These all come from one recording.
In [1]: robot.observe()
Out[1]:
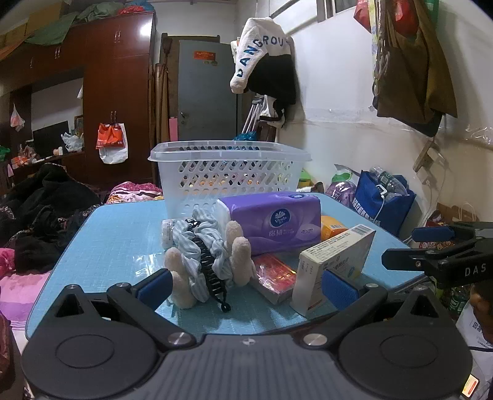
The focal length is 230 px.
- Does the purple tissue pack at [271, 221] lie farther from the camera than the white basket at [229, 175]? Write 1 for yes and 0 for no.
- 0
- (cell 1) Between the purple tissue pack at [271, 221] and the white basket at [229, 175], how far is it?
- Approximately 0.141 m.
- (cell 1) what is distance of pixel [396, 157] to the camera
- Approximately 0.773 m.
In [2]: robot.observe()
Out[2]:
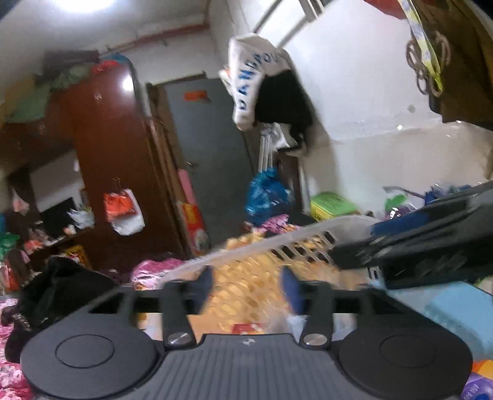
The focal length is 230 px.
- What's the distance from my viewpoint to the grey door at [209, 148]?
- Approximately 2.480 m.
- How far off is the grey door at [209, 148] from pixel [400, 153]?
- Approximately 2.091 m.
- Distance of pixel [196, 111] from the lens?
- Approximately 2.336 m.
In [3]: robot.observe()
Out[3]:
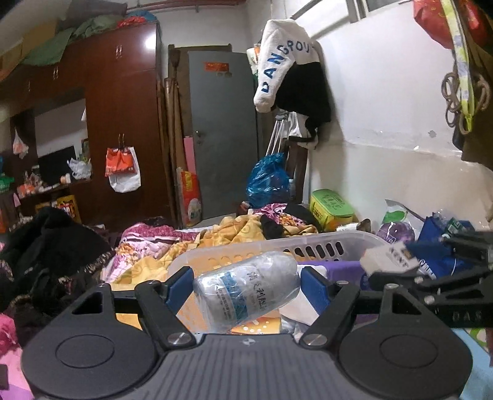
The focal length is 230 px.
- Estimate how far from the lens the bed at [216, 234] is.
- Approximately 1.156 m.
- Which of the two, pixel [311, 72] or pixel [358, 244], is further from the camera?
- Pixel [311, 72].
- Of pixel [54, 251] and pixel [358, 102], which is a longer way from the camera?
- Pixel [358, 102].
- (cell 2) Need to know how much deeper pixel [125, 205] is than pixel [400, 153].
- Approximately 1.266 m.
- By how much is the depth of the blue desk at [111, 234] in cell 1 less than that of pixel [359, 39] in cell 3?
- 0.423 m.
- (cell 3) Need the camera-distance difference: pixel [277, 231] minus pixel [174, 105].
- Approximately -1.102 m.
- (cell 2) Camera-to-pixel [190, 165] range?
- Approximately 2.450 m.
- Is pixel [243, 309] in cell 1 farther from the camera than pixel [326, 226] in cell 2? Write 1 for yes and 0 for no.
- 0
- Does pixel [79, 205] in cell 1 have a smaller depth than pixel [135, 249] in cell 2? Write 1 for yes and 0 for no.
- 1
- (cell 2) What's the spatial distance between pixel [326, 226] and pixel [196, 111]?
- Approximately 2.469 m.
